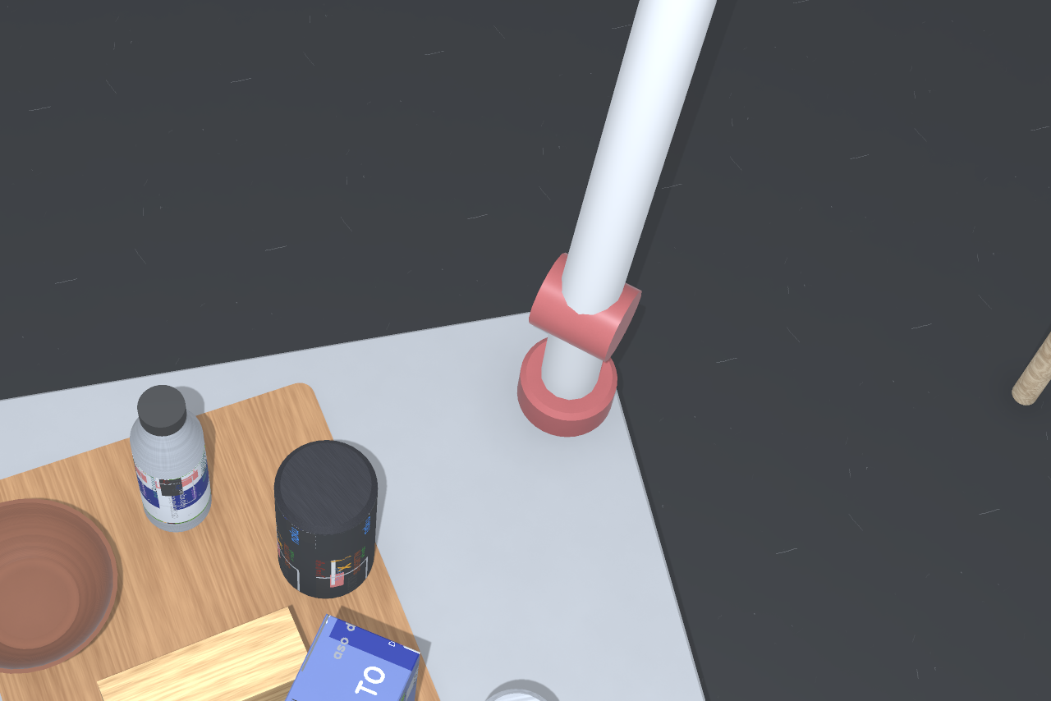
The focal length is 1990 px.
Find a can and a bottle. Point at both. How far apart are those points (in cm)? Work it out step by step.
Can: at (326, 518), depth: about 125.5 cm
Bottle: at (170, 460), depth: about 127.5 cm
Gap in the image plane: about 10.8 cm
Depth gap = 127.5 - 125.5 = 2.0 cm
Distance = sqrt(gap in the image plane^2 + depth gap^2) = sqrt(10.8^2 + 2.0^2) = 11.0 cm
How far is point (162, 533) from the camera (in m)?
1.371
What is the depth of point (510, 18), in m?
2.351
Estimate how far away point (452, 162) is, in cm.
225.0
